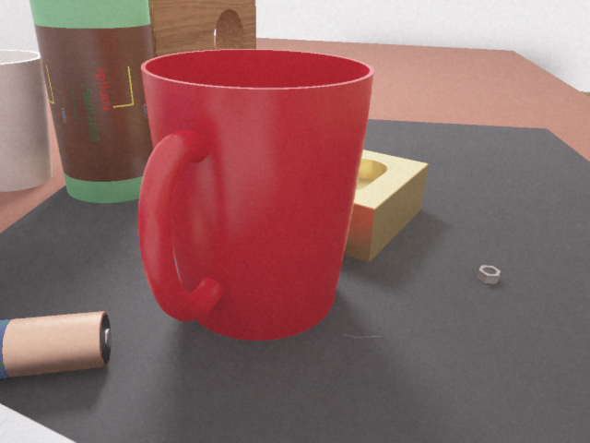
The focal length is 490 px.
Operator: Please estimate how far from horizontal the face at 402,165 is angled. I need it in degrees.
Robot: 0
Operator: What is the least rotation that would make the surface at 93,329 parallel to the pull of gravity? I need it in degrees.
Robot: 61
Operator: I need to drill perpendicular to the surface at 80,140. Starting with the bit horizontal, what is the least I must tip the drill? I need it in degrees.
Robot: 0
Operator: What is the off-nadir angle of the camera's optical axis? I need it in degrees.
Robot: 63
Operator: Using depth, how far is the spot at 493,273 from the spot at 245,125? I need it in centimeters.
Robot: 16.4
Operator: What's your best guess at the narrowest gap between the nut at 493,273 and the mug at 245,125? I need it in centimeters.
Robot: 7.5
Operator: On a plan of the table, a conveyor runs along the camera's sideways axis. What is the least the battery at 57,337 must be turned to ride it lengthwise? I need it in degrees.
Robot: 11
